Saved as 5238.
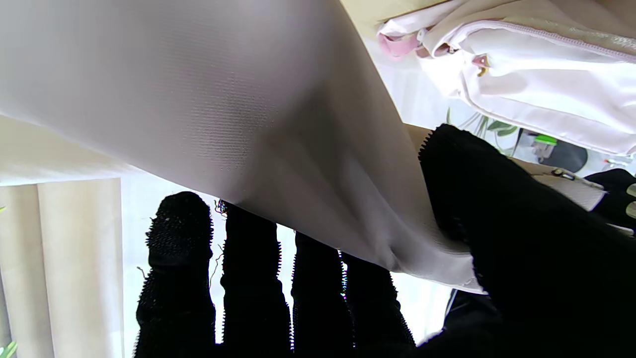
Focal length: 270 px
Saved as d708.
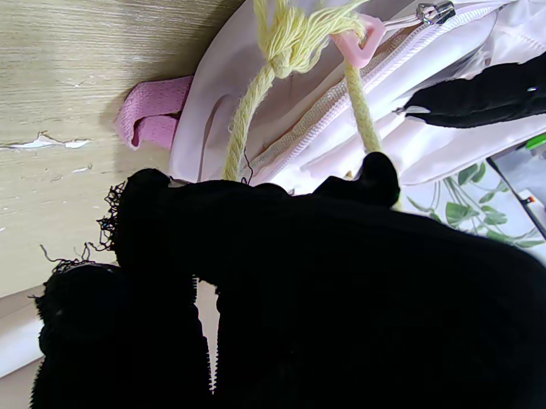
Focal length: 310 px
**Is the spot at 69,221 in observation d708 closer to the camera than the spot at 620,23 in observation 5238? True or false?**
false

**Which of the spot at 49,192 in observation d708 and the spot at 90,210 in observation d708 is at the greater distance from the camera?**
the spot at 90,210 in observation d708

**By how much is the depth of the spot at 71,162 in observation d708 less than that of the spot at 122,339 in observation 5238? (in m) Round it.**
0.20 m

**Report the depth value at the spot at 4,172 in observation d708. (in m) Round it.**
~0.19 m

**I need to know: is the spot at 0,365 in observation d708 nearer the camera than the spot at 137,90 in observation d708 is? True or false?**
false

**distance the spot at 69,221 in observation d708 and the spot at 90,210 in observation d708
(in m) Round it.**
~0.03 m

